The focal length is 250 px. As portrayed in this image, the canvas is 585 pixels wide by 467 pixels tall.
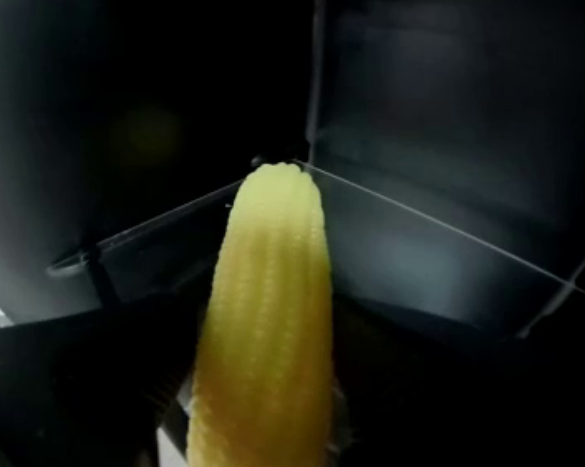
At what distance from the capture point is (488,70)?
0.133m

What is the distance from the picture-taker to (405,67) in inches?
6.52

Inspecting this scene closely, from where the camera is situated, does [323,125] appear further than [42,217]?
Yes

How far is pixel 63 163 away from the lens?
107 mm

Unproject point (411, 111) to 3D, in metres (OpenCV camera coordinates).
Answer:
(0.101, -0.095, 0.181)

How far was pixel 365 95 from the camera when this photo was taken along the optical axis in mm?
196

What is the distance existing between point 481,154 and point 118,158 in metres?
0.261

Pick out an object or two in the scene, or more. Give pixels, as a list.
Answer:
- yellow corn cob [261,350]
- glass shelf [449,237]

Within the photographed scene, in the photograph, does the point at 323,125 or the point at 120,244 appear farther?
the point at 323,125

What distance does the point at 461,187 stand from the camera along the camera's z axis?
186 mm

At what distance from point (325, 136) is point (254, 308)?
199 mm

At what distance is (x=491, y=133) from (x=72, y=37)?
27.8 cm

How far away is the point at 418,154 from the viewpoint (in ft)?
0.636

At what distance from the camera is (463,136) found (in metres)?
0.167

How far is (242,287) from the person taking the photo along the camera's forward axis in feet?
0.310

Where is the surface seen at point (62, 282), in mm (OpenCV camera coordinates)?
(-162, 45, 141)

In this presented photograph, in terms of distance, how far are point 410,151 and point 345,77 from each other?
0.089 metres

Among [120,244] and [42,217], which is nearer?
[42,217]
